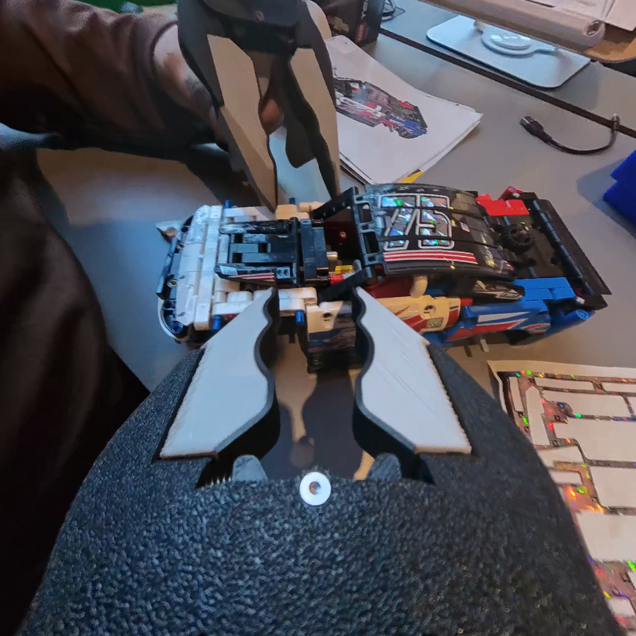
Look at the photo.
> Is point (394, 142) further away from the camera than point (282, 100)?
a: No
b: Yes
b: Yes
> distance from camera to point (596, 112)?
a: 11.1 cm
b: 64.7 cm
c: 36.0 cm
d: 20.0 cm
c: 36.0 cm
> For point (24, 101) and point (65, 357), how much farther from the camera is the first?
a: 14.3 cm
b: 7.8 cm
b: 7.8 cm
> Give the 3D distance separating point (455, 138) and point (394, 142).
a: 7.6 cm
b: 5.3 cm
a: 7.6 cm
> the camera and point (10, 303) less than 7 cm apart?
a: No
b: Yes
a: No
> I want to know how far point (455, 138) is from the camera.
a: 16.3 cm
b: 31.7 cm
c: 4.3 cm
d: 8.4 cm
b: 31.7 cm
